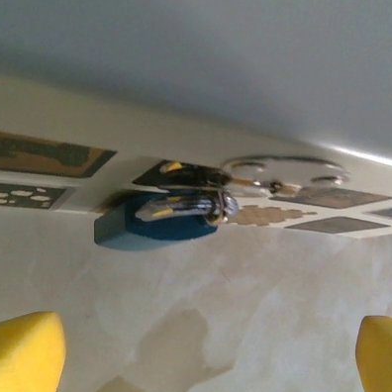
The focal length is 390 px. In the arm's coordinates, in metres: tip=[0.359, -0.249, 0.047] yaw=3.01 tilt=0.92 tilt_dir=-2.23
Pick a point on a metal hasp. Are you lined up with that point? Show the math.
Metal hasp: pixel (285, 171)
Where the gripper would land if lowered vertically: (154, 329)
Offset right in the picture ≈ -0.014 m, after correcting for the viewing angle (in raw pixels, the point is right of the landing spot)
Offset up in the picture ≈ 0.026 m
Picture right, in the arm's axes = (cos(yaw), sin(yaw)) = (cos(3.01), sin(3.01)) = (-0.991, 0.131)
Picture up, in the arm's axes = (-sin(yaw), cos(yaw)) = (-0.131, -0.991)
Move = offset right × picture right + offset up × picture up = -0.014 × (-0.991, 0.131) + 0.026 × (-0.131, -0.991) = (0.010, -0.028) m
Target = tip + move = (0.359, -0.249) + (0.010, -0.028) = (0.369, -0.277) m
Length of the move = √(0.010² + (-0.028)²) = 0.030 m
Lined up (within 0.02 m)? 0.030 ≥ 0.02, so no
